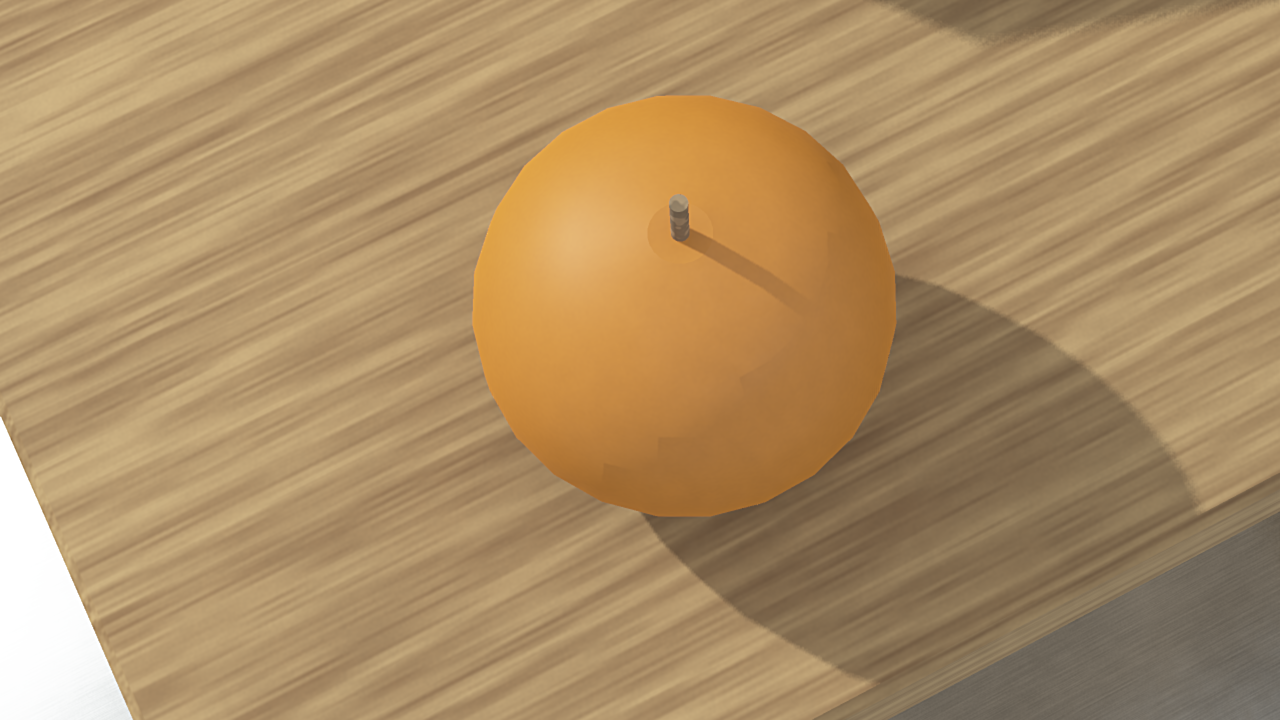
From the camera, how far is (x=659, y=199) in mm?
292

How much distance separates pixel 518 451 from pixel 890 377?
5.9 centimetres

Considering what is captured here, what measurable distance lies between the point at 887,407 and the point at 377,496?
8.1 cm

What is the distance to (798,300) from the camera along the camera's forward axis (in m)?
0.29

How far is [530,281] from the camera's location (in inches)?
11.65

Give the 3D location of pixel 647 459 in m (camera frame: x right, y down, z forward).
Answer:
(0.001, 0.014, 0.296)

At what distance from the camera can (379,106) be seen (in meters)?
0.36

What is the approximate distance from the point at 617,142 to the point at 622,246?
0.02 metres

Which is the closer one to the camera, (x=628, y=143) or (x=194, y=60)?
(x=628, y=143)

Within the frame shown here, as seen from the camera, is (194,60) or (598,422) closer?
(598,422)

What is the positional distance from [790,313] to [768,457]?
2.1cm

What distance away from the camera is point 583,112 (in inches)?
14.13

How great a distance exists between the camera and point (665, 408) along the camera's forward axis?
0.29 meters

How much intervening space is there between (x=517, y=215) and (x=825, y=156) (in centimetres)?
4.4

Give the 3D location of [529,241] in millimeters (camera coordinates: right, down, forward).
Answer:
(-15, -16, 298)

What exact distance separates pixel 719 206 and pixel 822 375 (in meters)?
0.03

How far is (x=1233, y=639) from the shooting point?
105.5 centimetres

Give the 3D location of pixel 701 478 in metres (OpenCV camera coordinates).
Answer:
(0.008, 0.016, 0.298)

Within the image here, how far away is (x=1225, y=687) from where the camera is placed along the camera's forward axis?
3.439ft

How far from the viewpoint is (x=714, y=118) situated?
30.2 centimetres

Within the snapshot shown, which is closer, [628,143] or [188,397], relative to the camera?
[628,143]
